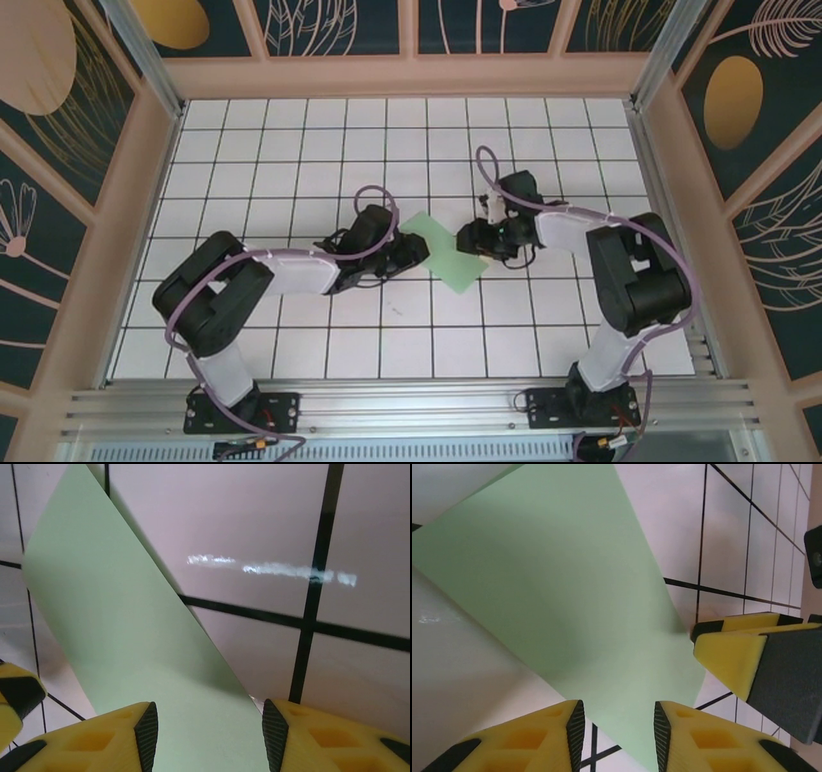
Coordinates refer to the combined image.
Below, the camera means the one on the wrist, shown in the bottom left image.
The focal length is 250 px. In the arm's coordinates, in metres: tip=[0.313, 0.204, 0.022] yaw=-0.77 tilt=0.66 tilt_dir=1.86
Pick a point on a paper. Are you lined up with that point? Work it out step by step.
Paper: at (115, 630)
Where the gripper would land if it went straight down: (228, 700)
Error right in the picture ≈ -0.068 m
Error up in the picture ≈ 0.023 m
Picture right, in the arm's axes = (cos(yaw), sin(yaw)) = (cos(-0.77), sin(-0.77)) = (0.718, -0.696)
Picture up, in the arm's axes = (-sin(yaw), cos(yaw)) = (0.696, 0.718)
Move = error right × picture right + error up × picture up = -0.068 × (0.718, -0.696) + 0.023 × (0.696, 0.718) = (-0.033, 0.064) m
New position = tip + move = (0.313, 0.204) + (-0.033, 0.064) = (0.280, 0.268) m
Distance to move = √((-0.033)² + 0.064²) = 0.072 m
Lined up (within 0.02 m)? 0.072 ≥ 0.02, so no
